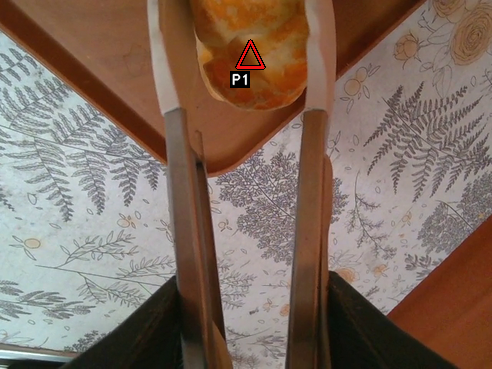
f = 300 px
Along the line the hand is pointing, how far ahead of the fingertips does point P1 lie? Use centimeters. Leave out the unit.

6.9

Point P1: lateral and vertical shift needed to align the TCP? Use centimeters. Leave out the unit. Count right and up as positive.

-0.1, 6.5

